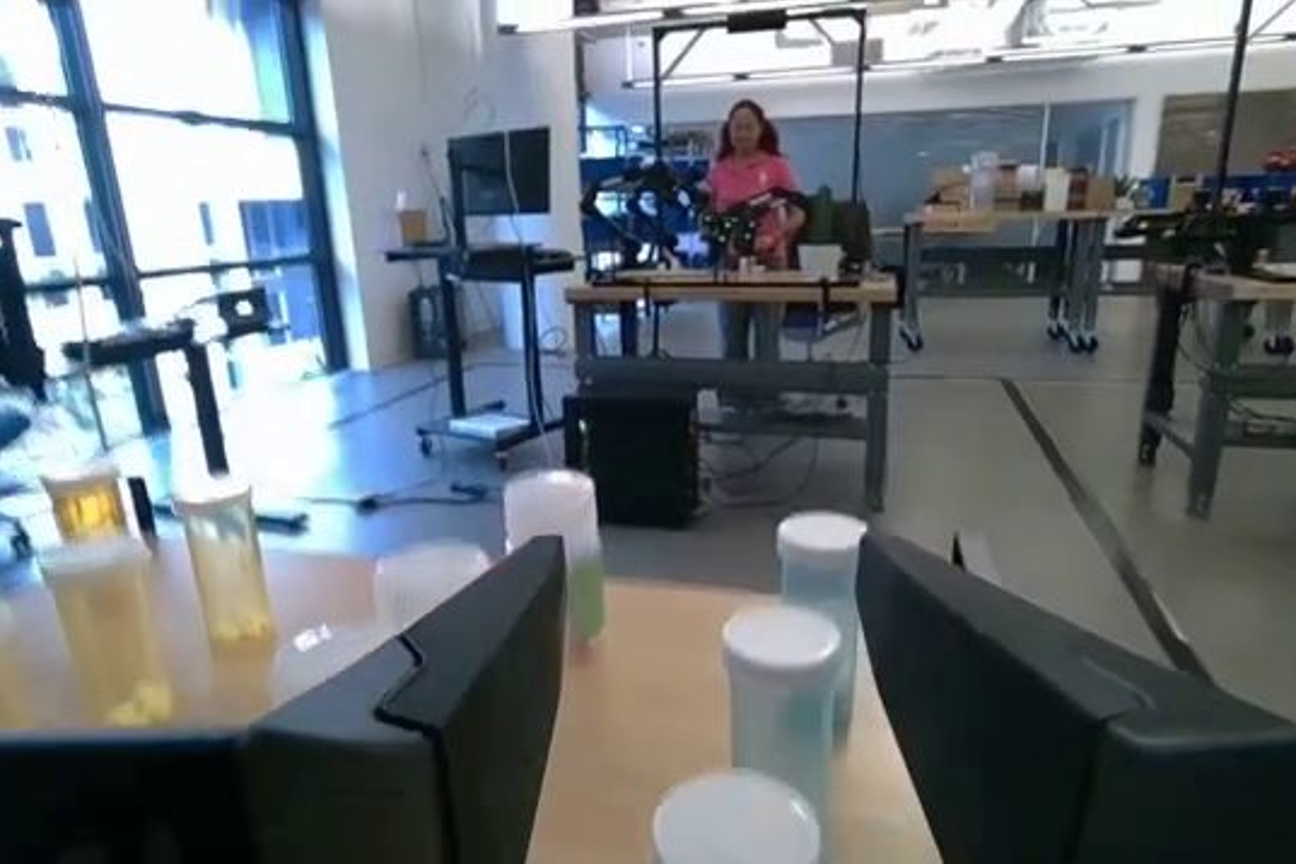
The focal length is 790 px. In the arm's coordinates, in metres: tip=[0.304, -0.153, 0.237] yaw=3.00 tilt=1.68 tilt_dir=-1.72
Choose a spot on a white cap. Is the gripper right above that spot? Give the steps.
White cap: pixel (734, 816)
Going straight down, the gripper lands at: (735, 835)
Offset right in the image ≈ 0.000 m
Offset up in the image ≈ 0.004 m
Image right, in the arm's axes = (cos(yaw), sin(yaw)) = (cos(3.00), sin(3.00)) = (-0.990, 0.141)
Image up, in the arm's axes = (-sin(yaw), cos(yaw)) = (-0.141, -0.990)
Move = offset right × image right + offset up × image up = 0.000 × (-0.990, 0.141) + 0.004 × (-0.141, -0.990) = (-0.001, -0.004) m
New position = tip + move = (0.304, -0.153) + (-0.001, -0.004) = (0.303, -0.157) m
Length of the move = √((-0.001)² + (-0.004)²) = 0.004 m
Lined up (within 0.02 m)? 0.004 < 0.02, so yes
